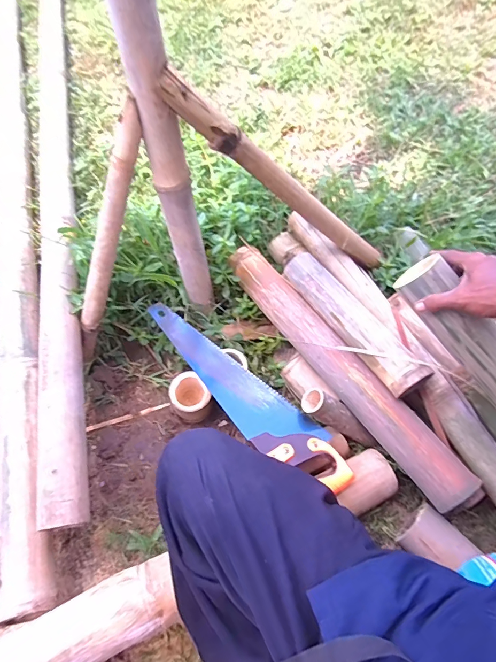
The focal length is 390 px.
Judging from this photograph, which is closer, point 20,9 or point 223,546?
point 223,546

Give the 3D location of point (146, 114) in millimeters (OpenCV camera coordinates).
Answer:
(-134, -284, 513)

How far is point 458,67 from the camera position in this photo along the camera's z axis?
4.144 ft

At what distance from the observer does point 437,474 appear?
2.025ft

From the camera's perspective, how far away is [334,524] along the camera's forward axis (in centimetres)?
46.3

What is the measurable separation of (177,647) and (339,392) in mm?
493

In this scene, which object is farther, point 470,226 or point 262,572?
point 470,226

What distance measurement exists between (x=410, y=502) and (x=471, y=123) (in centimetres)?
104.4

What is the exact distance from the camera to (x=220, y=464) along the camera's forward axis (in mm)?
508

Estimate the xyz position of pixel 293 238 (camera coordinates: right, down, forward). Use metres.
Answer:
(0.103, -0.210, 0.891)

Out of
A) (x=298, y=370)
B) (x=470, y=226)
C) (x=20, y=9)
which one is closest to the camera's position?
(x=298, y=370)

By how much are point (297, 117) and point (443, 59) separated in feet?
1.870

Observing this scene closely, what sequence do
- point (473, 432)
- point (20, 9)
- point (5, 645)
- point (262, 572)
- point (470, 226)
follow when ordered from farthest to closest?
point (20, 9) > point (470, 226) > point (473, 432) > point (5, 645) > point (262, 572)

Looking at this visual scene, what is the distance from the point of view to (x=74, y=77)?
49.03 inches

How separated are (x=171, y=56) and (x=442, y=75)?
0.873 metres

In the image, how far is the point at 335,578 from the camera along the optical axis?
418mm

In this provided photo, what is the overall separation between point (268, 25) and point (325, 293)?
1214mm

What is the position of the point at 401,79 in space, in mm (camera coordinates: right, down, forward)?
(487, -800, 1242)

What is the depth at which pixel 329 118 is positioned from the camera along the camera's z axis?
115.6 centimetres

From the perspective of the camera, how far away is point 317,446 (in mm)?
681

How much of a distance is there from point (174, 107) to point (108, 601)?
0.679 m

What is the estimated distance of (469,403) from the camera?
2.223 feet

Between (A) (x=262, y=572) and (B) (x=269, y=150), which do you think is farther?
(B) (x=269, y=150)
